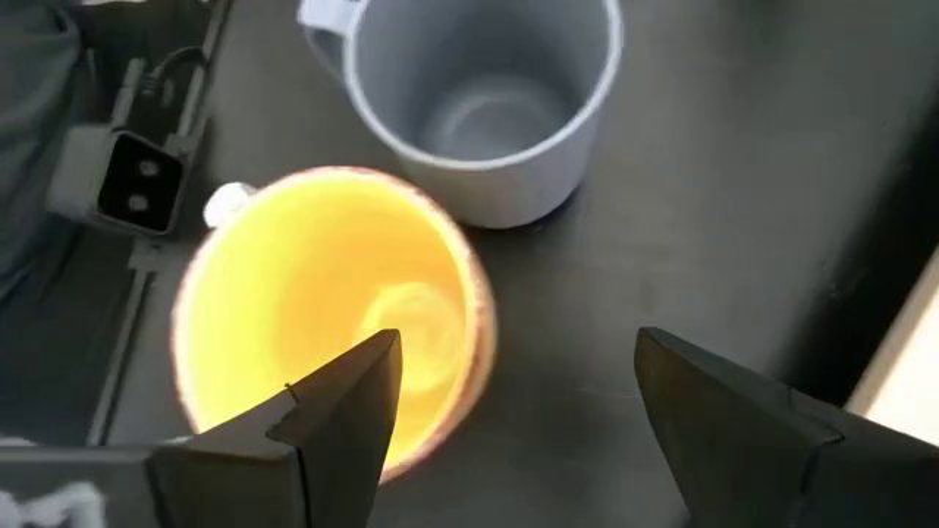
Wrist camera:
The approach-axis offset between the TCP and the cup @ (477, 75) is 0.156 metres.
To line the gripper up with the cup @ (477, 75) in its own frame, it must move 0.061 metres up.
Relative to the jaws, the side-to-side position of the cup @ (477, 75) is 0.008 metres left.
